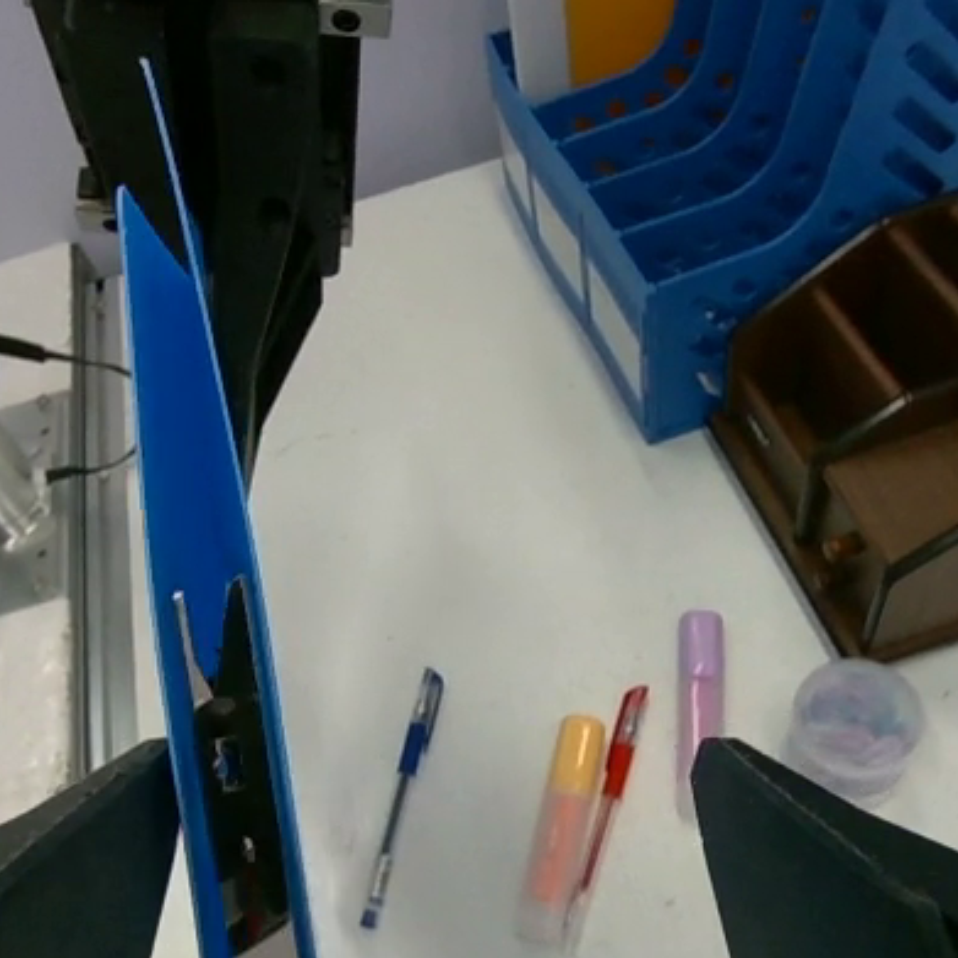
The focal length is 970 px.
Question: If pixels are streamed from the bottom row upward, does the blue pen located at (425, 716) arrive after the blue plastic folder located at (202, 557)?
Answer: no

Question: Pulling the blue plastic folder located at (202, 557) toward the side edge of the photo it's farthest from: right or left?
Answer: right

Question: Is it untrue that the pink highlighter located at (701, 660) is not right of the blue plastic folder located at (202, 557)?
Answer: yes

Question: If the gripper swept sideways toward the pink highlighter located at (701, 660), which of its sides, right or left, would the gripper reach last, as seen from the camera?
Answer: right

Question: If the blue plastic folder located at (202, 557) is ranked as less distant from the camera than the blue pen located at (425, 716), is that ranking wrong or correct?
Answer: correct

